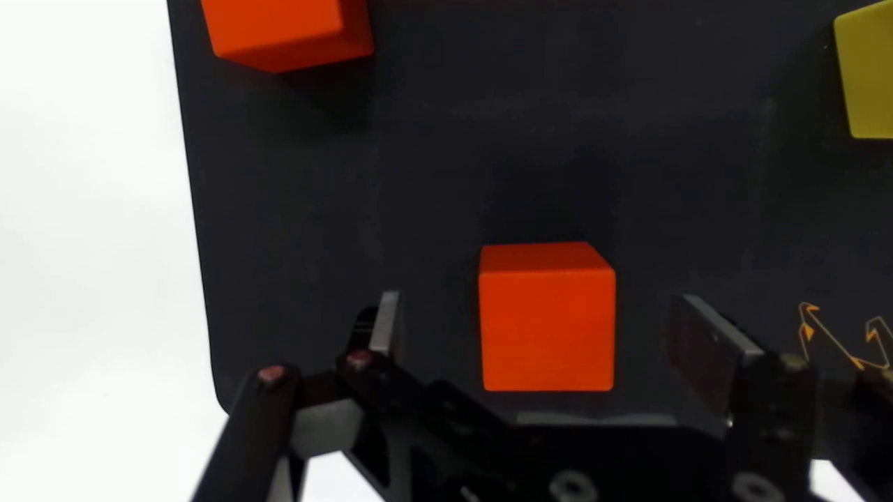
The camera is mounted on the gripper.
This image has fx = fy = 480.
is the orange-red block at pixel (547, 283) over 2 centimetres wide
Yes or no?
yes
